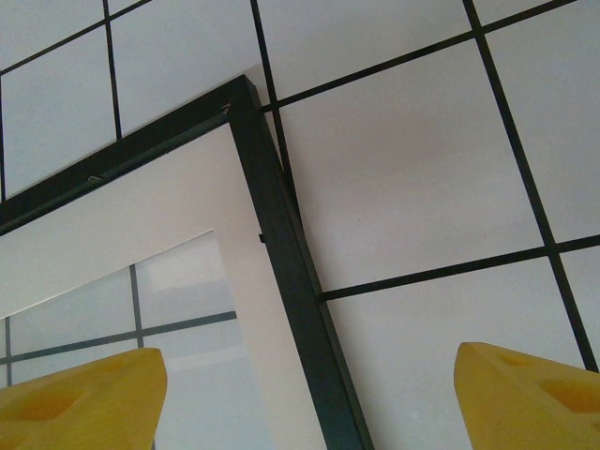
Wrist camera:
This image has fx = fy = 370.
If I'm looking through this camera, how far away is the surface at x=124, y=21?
232 millimetres, roughly.
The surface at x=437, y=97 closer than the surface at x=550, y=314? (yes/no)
No.
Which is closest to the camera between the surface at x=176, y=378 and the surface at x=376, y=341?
It's the surface at x=376, y=341.
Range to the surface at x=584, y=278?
I'd say 140 millimetres.
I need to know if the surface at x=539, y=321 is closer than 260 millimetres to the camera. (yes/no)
Yes.
